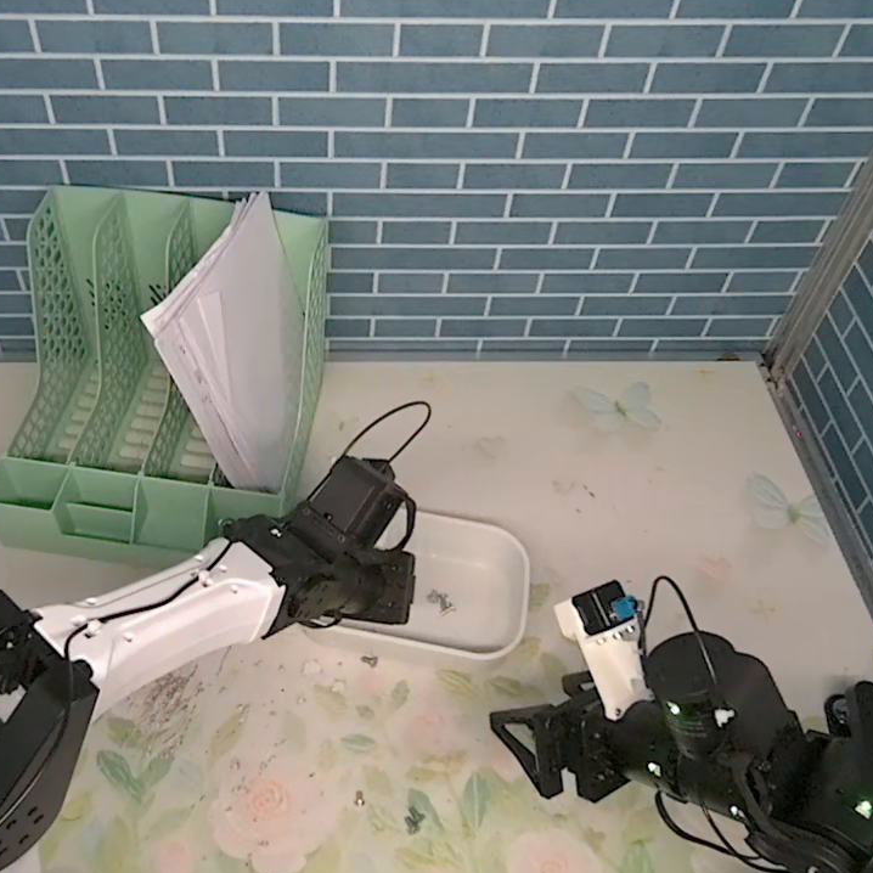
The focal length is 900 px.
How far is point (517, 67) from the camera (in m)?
0.951
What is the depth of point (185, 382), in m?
0.900
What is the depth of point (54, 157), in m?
1.031
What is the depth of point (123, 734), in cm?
89.4
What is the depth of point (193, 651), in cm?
57.5
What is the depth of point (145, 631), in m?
0.527
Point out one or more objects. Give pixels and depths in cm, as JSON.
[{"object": "white paper stack", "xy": [235, 333], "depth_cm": 93.1}]
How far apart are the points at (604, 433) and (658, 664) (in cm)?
62.6
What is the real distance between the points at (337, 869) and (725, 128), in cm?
88.3
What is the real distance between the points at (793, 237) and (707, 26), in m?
0.333
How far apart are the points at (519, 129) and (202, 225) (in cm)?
37.6
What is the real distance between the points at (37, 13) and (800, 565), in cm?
103.1
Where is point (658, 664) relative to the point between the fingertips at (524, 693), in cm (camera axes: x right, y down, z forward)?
4.8, -6.7, -16.9
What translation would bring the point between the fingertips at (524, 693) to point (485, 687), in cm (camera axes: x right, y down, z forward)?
0.3, 4.9, 19.2
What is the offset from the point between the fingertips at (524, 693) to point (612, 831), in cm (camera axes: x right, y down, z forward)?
10.5, 15.8, 9.9
